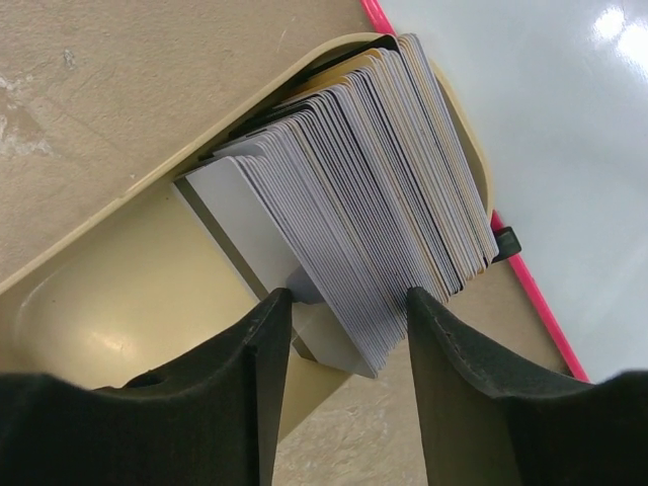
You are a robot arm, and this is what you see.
Question: camera to the spot at pixel 114,291 distance pls
I need it in millimetres. Roughly is fine.
Answer: Roughly 167 millimetres

Question: Estimate the real-world distance between the tray at pixel 98,314 and the spot at pixel 480,244. I need it in millimetres. Roughly is fine.
Answer: Roughly 143 millimetres

Question: What distance is the tray at pixel 98,314 from the camera at, in millimetres? Roughly is fine.
Answer: Roughly 167 millimetres

Question: Okay, the spot at pixel 399,412 versus the spot at pixel 367,336: which one's closer to the camera?
Answer: The spot at pixel 367,336

Question: Report the point-to-point distance between the spot at pixel 114,291 and the spot at pixel 367,336. I need it in millimetres. Roughly is fine.
Answer: Roughly 95 millimetres

